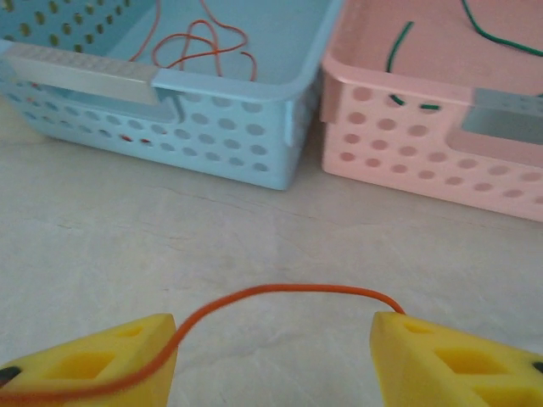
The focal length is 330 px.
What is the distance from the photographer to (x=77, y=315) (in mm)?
171

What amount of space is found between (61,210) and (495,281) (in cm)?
25.3

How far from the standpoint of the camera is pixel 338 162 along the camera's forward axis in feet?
0.648

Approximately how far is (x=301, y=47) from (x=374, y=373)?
0.249m

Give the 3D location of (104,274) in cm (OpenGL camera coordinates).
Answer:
(-9.0, -3.8, -18.3)

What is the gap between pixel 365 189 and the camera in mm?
207

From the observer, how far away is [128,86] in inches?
5.62

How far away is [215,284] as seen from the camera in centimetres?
17.7

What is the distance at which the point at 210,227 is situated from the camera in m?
0.196

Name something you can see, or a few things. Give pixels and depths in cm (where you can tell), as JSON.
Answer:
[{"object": "green cable", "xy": [394, 49]}, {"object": "orange strand", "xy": [288, 290]}, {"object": "blue basket", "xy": [221, 136], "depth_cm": 17.2}, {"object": "pink basket", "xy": [407, 153], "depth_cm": 17.2}]

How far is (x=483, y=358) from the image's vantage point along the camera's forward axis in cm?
6.8

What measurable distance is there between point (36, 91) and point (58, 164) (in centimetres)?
5.6

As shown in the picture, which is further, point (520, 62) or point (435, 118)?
point (520, 62)

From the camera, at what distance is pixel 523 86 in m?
0.247

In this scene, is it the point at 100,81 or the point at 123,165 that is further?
the point at 123,165

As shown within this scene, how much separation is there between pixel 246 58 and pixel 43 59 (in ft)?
0.534

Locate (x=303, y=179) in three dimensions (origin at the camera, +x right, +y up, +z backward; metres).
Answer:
(0.023, 0.016, -0.213)

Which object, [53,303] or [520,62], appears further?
[520,62]
